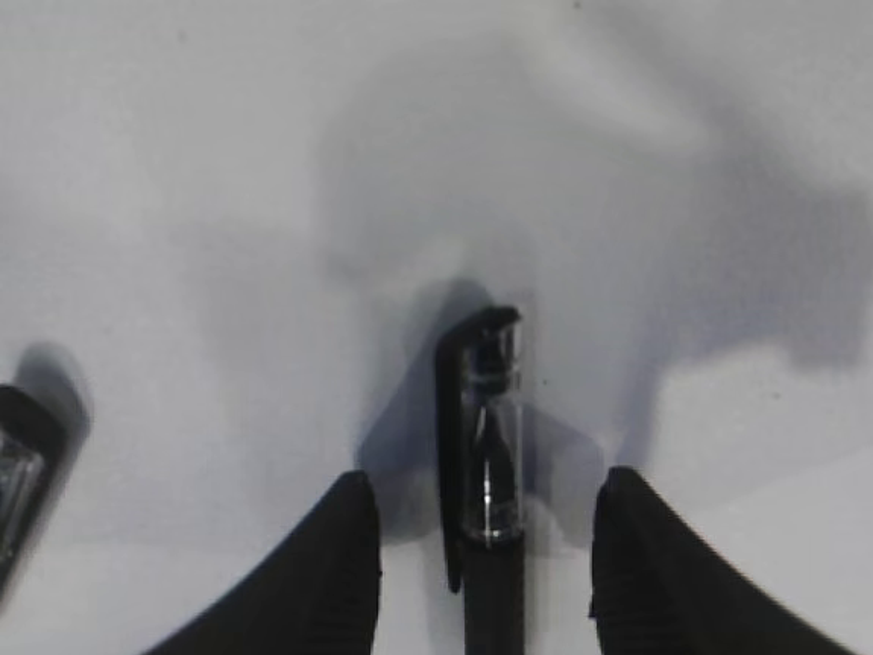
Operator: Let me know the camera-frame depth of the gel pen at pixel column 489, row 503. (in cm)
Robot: 11.5 cm.
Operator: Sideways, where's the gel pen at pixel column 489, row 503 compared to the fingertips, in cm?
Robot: Right: 0.1 cm.
